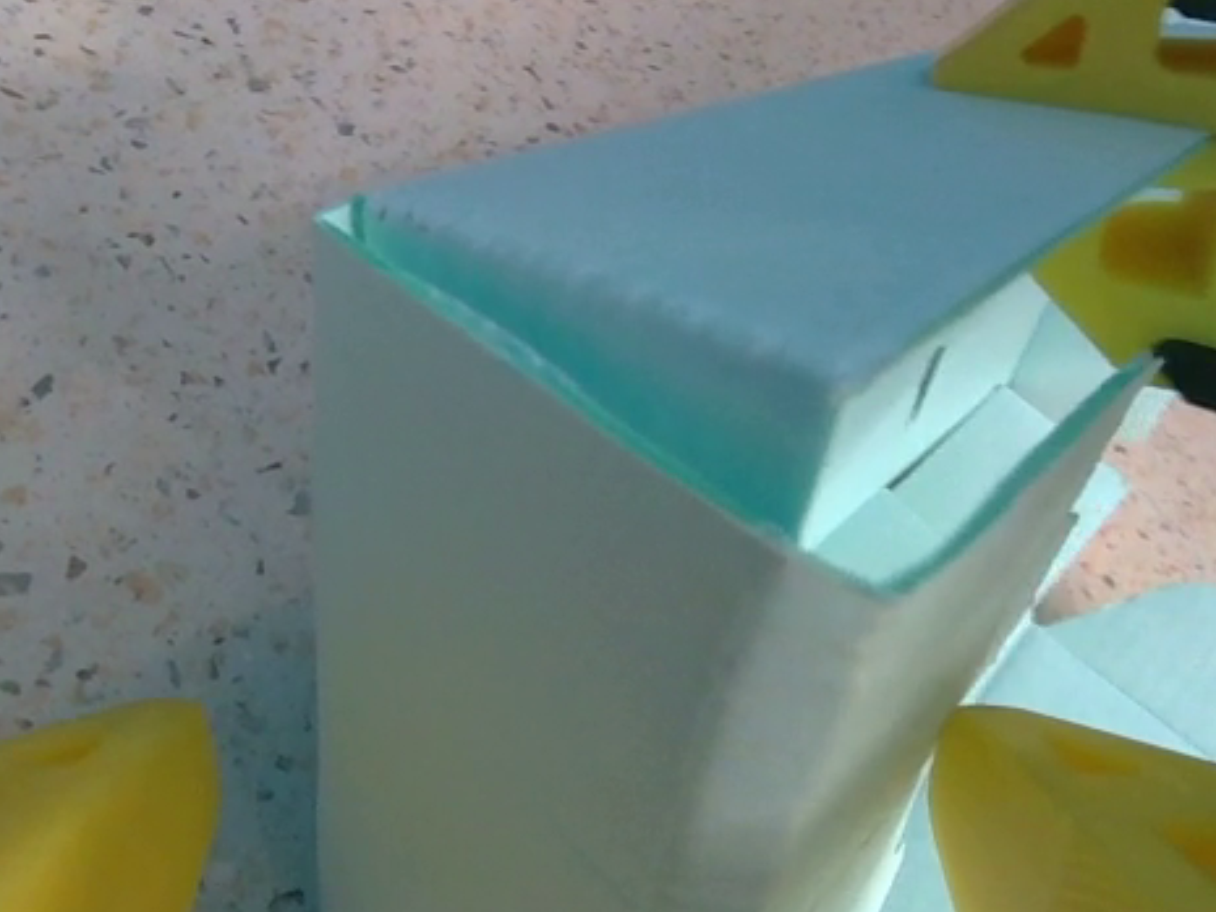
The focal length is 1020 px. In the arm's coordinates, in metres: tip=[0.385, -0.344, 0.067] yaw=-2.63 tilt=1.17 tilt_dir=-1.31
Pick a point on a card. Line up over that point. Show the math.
Card: pixel (1188, 675)
Going straight down, the gripper lands at: (365, 856)
Error right in the picture ≈ 0.184 m
Error up in the picture ≈ 0.055 m
Picture right, in the arm's axes = (cos(yaw), sin(yaw)) = (cos(-2.63), sin(-2.63)) = (-0.872, -0.490)
Picture up, in the arm's axes = (-sin(yaw), cos(yaw)) = (0.490, -0.872)
Move = error right · picture right + error up · picture up = 0.184 · (-0.872, -0.490) + 0.055 · (0.490, -0.872) = (-0.133, -0.138) m
New position = tip + move = (0.385, -0.344) + (-0.133, -0.138) = (0.252, -0.482) m
Distance to move = √((-0.133)² + (-0.138)²) = 0.192 m
Lined up before the move (within 0.02 m)? 0.192 ≥ 0.02, so no
